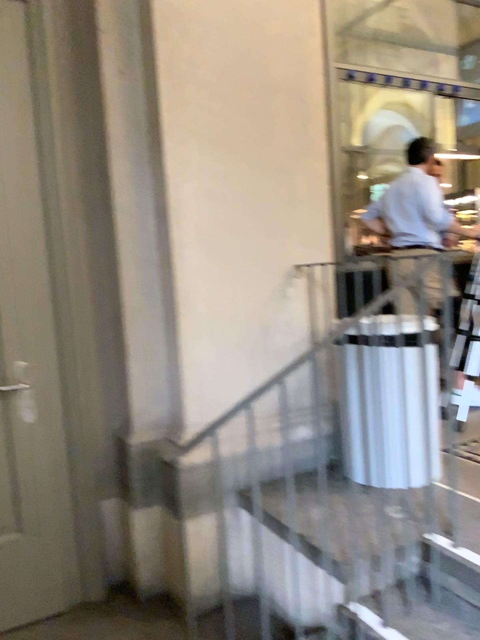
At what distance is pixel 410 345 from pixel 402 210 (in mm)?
1701

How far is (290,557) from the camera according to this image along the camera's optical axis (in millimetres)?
1769

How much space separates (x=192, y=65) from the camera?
2344 millimetres

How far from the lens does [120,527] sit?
2.49 meters

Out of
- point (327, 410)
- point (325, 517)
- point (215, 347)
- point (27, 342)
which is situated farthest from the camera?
point (327, 410)

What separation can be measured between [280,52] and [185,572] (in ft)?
7.93

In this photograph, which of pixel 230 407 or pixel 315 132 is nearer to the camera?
pixel 230 407

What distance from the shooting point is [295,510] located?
216 centimetres

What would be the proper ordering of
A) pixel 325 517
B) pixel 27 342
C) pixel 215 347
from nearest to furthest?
1. pixel 325 517
2. pixel 27 342
3. pixel 215 347

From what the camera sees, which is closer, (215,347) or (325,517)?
(325,517)

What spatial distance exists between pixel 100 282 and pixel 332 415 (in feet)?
4.24

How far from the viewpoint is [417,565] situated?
195 centimetres

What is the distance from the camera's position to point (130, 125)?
94.3 inches

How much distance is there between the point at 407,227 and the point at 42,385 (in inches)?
96.8

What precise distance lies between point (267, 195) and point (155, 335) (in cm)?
85

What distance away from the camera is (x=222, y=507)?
2336mm

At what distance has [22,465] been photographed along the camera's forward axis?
230cm

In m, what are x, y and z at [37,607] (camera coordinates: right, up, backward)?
(-0.89, -1.26, -2.34)

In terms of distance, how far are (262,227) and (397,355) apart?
86 centimetres

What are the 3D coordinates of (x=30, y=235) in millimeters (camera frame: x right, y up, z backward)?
(-895, 352, -2273)

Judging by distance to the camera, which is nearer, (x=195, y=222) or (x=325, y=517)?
(x=325, y=517)

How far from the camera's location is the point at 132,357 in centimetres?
248

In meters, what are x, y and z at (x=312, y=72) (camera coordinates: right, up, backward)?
(0.35, 1.22, -2.65)
